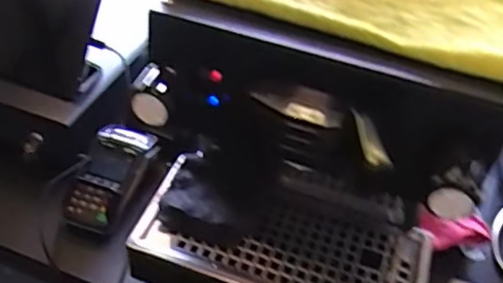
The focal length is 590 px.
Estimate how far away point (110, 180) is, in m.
0.78
